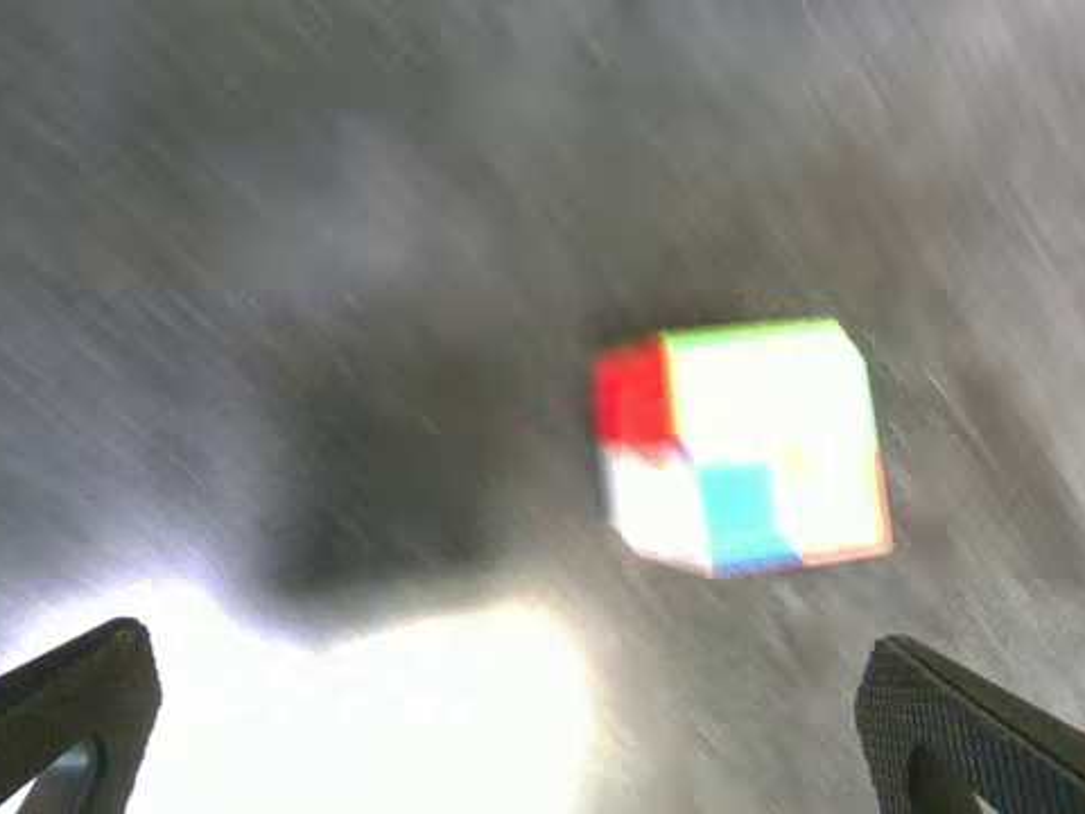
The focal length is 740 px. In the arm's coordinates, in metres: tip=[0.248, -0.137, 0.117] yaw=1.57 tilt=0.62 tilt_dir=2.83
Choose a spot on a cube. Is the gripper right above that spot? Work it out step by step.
Cube: pixel (744, 444)
Where the gripper would land: (427, 554)
Error right in the image ≈ 0.070 m
Error up in the image ≈ 0.032 m
Image right, in the arm's axes = (cos(yaw), sin(yaw)) = (cos(1.57), sin(1.57)) = (0.001, 1.000)
Image up, in the arm's axes = (-sin(yaw), cos(yaw)) = (-1.000, 0.001)
Move = error right * image right + error up * image up = 0.070 * (0.001, 1.000) + 0.032 * (-1.000, 0.001) = (-0.032, 0.070) m
New position = tip + move = (0.248, -0.137) + (-0.032, 0.070) = (0.216, -0.067) m
Length of the move = sqrt((-0.032)^2 + 0.070^2) = 0.077 m
Lined up (within 0.02 m)? 0.077 >= 0.02, so no
